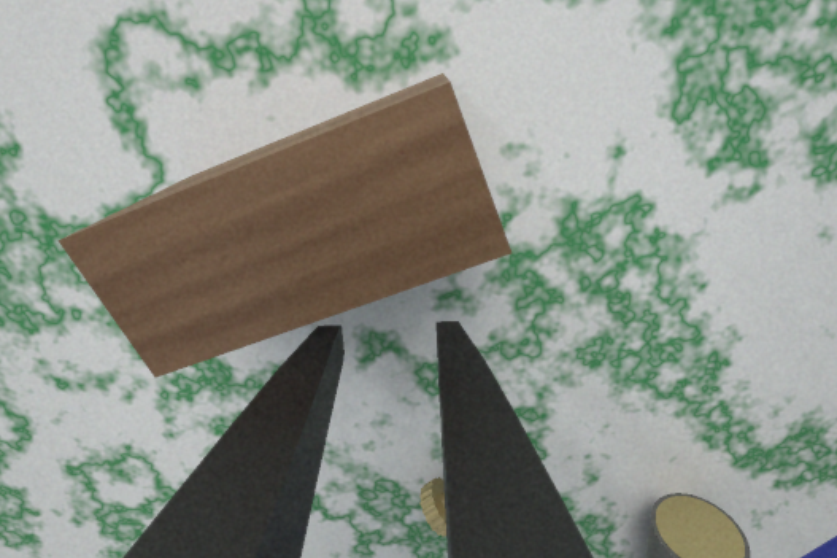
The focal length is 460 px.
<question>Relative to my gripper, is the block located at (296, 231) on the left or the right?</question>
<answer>left</answer>
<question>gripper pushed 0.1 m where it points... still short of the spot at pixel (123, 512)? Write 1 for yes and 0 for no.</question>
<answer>0</answer>
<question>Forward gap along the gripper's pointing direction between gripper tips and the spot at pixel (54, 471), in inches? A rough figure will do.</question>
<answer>2 in</answer>
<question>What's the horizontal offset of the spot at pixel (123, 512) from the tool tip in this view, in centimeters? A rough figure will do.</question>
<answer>12 cm to the left</answer>
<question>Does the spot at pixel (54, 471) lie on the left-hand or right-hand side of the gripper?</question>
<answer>left</answer>
